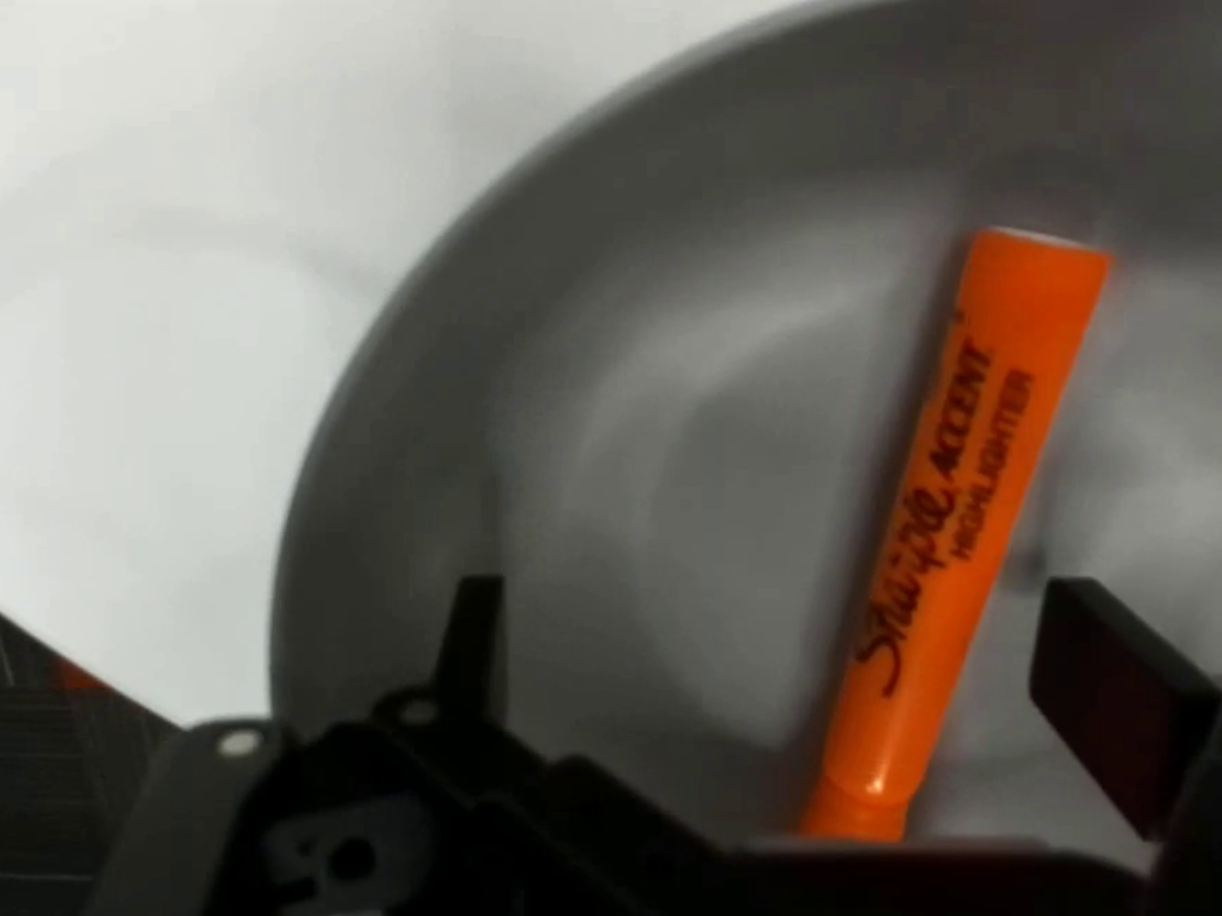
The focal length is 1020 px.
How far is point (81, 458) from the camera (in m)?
0.19
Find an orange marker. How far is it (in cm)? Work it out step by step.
Pixel: (951, 532)
Edge pixels: (887, 523), (1004, 558)
Span in pixels = √((1004 - 887)² + (558 - 523)²) = 122 px
Actual span ≈ 1.8 cm
Distance = focal length · actual span / span in pixels = 1020 · 1.8 / 122 = 15.0 cm
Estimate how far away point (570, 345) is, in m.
0.14
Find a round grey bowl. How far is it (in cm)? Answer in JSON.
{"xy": [583, 417], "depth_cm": 15.8}
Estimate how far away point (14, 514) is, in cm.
19.9
